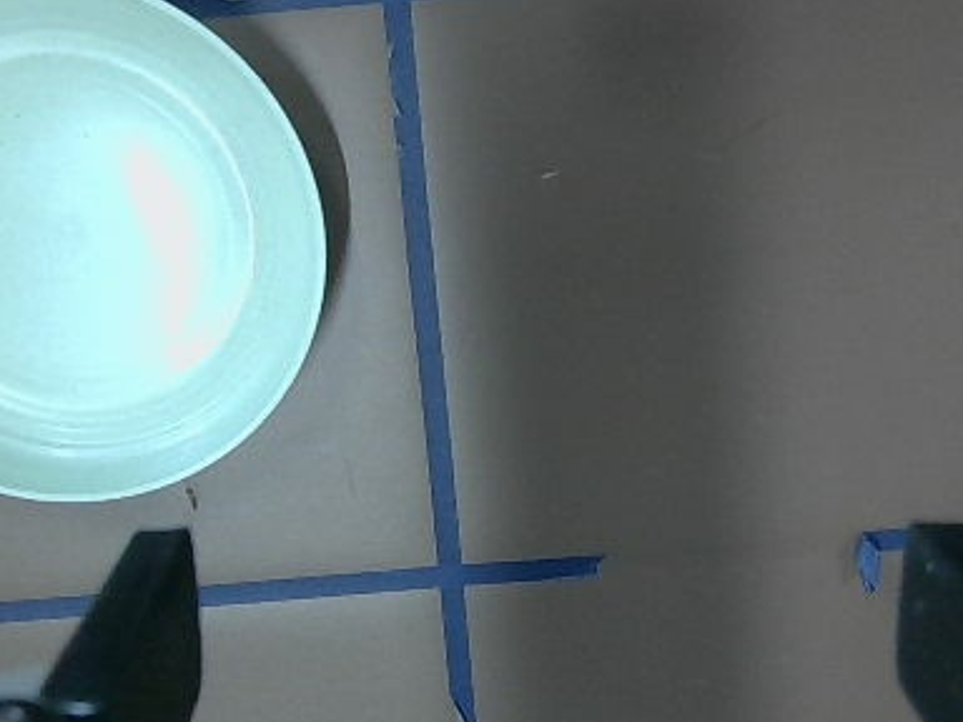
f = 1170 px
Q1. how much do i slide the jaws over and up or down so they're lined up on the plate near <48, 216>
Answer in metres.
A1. 0.171 to the left and 0.002 up

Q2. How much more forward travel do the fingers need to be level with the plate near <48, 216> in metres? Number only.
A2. 0.278

